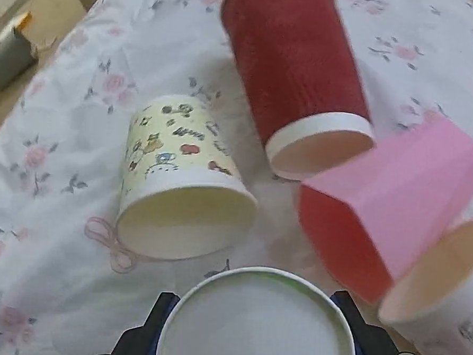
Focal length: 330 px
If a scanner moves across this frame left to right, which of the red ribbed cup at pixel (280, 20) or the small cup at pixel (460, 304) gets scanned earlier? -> the red ribbed cup
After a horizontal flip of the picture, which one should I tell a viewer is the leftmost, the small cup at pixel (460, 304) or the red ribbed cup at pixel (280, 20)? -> the small cup
